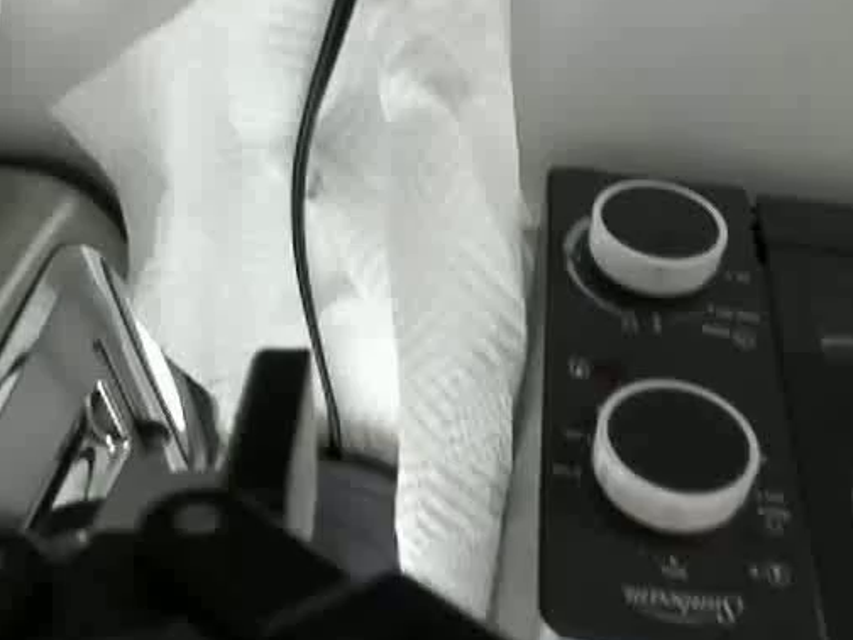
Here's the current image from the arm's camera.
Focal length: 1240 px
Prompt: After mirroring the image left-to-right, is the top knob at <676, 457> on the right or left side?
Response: Left

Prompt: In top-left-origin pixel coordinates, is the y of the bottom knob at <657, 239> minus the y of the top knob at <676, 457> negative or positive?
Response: Negative

